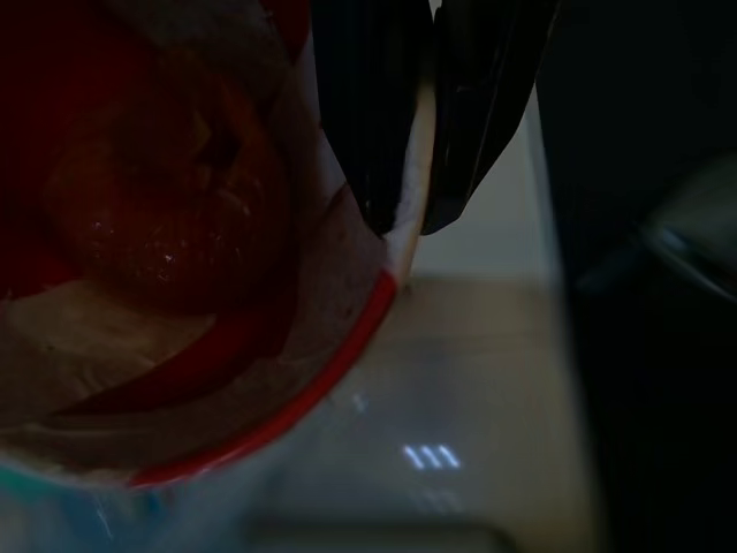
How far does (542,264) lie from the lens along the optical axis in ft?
2.160

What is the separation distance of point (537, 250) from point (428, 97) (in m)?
0.641

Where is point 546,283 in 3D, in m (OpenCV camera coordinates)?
(0.254, 0.000, 0.654)

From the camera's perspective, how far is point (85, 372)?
137 millimetres

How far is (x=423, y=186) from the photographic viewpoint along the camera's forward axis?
2.80 inches

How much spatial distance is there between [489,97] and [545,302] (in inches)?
25.03

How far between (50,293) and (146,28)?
0.314 feet

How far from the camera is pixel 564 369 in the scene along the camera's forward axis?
638mm

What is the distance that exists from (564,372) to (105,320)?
0.617 m

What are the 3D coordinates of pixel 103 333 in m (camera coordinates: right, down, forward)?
(-0.087, 0.016, 0.148)

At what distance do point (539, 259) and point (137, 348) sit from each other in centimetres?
60.7

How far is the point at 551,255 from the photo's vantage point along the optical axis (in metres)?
0.656

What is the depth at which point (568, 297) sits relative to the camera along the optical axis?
645 mm

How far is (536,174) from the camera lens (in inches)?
26.45

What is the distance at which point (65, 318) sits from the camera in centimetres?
14.8

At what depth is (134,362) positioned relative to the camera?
14.6 cm

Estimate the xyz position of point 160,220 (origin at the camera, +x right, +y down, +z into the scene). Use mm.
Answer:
(-65, -20, 142)

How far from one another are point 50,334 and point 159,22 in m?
0.110
